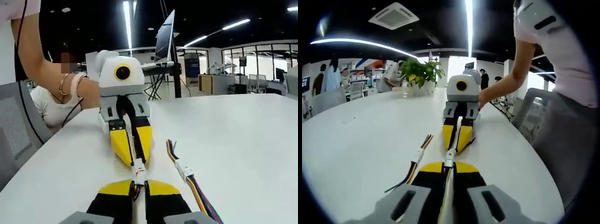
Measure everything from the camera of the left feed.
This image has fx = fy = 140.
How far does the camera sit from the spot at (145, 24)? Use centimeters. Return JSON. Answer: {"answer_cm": 377.2}
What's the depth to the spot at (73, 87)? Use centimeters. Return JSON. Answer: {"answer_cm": 29.1}
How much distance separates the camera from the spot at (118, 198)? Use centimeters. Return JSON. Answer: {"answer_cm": 7.9}
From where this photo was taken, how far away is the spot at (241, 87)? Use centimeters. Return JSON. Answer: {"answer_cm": 363.1}
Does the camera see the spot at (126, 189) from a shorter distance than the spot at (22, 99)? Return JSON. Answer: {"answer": true}
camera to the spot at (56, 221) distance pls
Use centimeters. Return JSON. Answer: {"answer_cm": 7.8}
